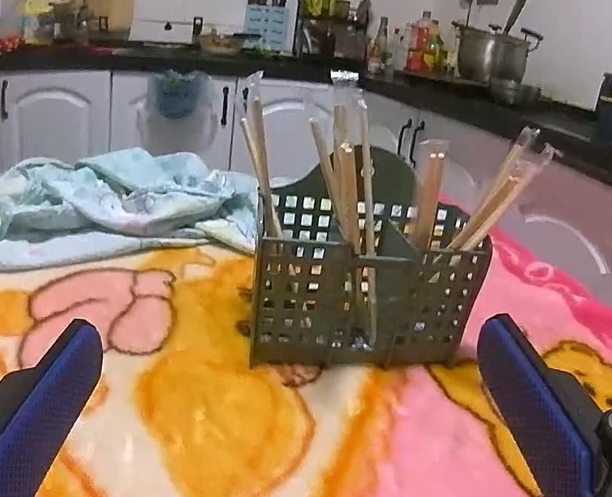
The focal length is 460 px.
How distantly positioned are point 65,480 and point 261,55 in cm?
176.6

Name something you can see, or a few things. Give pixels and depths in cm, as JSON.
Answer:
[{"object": "green utensil caddy", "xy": [363, 294], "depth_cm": 33.7}]

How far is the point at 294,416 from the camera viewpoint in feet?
0.996

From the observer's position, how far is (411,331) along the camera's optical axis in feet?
1.173

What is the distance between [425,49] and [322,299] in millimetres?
1615

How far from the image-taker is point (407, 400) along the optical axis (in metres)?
0.330

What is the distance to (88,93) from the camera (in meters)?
1.308

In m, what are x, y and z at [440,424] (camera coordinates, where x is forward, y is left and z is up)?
(0.308, -0.097, -0.129)

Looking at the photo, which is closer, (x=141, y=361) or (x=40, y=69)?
(x=141, y=361)

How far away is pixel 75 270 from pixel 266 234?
0.754 ft

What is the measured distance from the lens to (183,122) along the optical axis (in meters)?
1.430

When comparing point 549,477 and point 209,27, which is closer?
point 549,477

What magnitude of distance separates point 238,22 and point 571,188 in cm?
162.9

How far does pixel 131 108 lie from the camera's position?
1.367 meters

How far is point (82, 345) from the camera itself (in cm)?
9.7

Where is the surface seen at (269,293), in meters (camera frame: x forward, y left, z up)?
(0.327, 0.026, -0.032)

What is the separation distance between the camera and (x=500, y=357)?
0.330 ft
